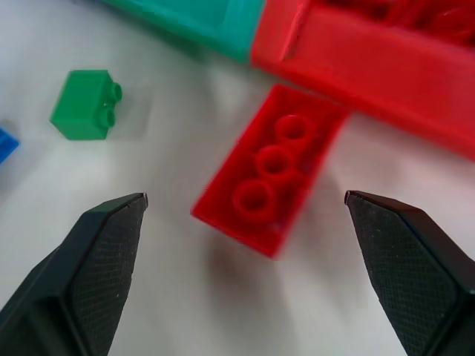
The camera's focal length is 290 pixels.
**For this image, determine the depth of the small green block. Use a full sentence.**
The small green block sits 14 centimetres from the camera.

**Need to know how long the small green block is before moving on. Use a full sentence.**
In real life, the small green block is about 4 centimetres long.

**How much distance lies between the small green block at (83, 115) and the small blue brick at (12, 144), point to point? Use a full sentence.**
The distance from the small green block at (83, 115) to the small blue brick at (12, 144) is 4 centimetres.

